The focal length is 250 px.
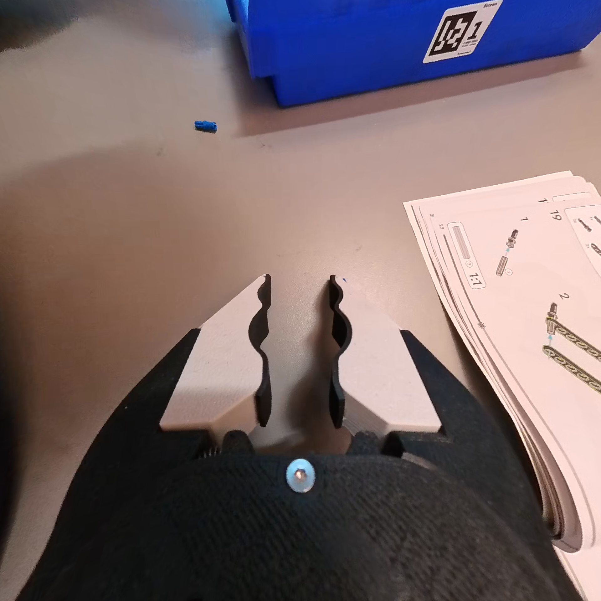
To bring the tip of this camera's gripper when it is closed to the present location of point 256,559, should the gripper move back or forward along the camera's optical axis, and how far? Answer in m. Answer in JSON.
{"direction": "back", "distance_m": 0.113}

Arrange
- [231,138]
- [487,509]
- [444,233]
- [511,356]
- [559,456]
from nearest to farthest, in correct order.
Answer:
[487,509] < [559,456] < [511,356] < [444,233] < [231,138]

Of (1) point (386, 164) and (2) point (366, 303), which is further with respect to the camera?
(1) point (386, 164)

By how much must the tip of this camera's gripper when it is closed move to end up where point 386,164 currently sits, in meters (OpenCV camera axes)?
(0.061, -0.083, 0.028)

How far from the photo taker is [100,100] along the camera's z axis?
19.3 centimetres

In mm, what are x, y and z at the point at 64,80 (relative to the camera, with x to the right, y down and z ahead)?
(-185, -172, 198)

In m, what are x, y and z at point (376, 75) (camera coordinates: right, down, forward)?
(0.056, -0.166, 0.186)

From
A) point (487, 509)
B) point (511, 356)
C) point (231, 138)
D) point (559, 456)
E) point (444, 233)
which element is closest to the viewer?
point (487, 509)

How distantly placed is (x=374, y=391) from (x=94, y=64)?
0.315m

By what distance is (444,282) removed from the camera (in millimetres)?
156

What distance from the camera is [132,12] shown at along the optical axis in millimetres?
221

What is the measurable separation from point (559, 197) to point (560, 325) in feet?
0.315

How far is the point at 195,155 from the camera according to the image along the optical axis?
0.593 feet

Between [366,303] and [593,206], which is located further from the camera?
[593,206]

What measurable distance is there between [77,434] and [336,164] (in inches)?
8.84

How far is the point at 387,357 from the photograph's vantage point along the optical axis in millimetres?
82

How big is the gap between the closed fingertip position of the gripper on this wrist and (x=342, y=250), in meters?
0.034

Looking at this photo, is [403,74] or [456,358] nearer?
[456,358]

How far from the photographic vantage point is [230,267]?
0.517 ft

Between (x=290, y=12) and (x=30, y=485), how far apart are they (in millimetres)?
279

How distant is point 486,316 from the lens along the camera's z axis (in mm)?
145

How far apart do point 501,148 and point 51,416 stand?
13.09 inches

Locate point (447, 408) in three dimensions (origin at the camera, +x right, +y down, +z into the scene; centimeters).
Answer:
(3.9, 2.8, 6.6)

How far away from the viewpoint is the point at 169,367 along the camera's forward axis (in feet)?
0.254

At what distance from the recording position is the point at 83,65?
0.203 metres

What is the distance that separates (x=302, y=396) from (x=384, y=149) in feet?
0.589

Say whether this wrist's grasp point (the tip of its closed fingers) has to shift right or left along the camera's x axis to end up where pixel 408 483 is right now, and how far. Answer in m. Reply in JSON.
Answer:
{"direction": "right", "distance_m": 0.021}
